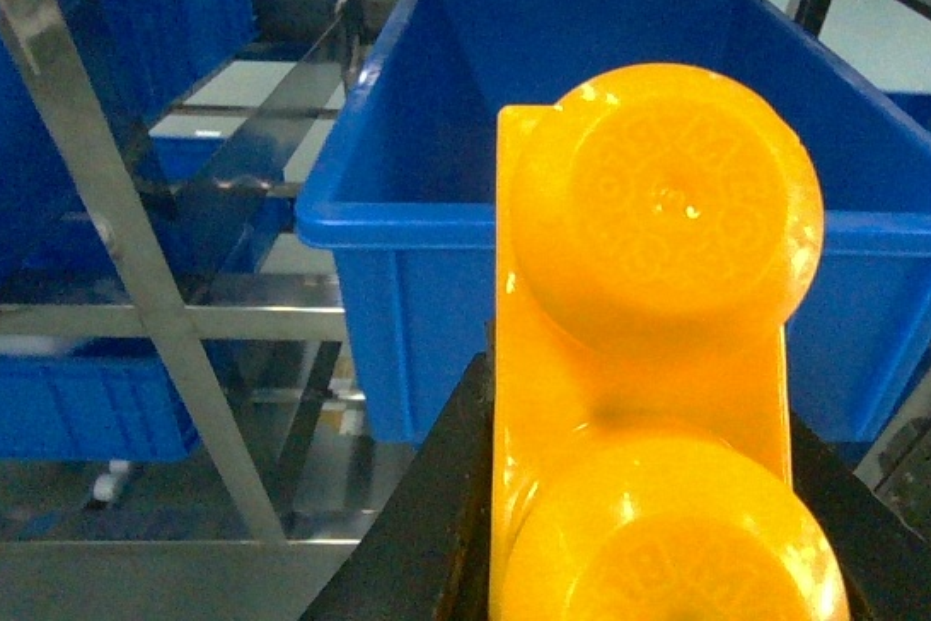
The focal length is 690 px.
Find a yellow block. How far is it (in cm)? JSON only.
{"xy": [653, 348], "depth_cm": 6.4}
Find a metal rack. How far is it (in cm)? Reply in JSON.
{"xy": [106, 193], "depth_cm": 44.1}
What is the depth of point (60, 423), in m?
0.809
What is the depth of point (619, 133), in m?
0.062
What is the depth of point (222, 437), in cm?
63.6
